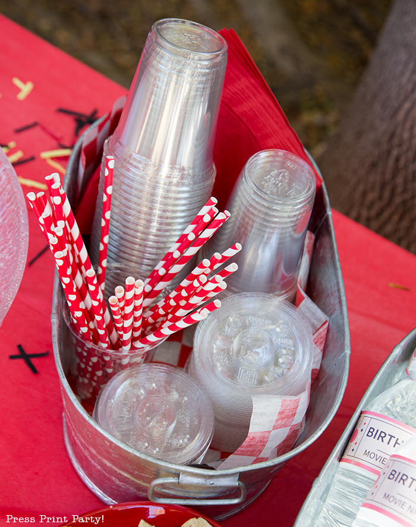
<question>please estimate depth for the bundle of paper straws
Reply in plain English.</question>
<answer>Roughly 66.6 cm.</answer>
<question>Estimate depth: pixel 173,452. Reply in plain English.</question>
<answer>Roughly 68.3 cm.</answer>
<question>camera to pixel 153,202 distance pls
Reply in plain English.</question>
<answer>The depth is 73.2 cm.</answer>
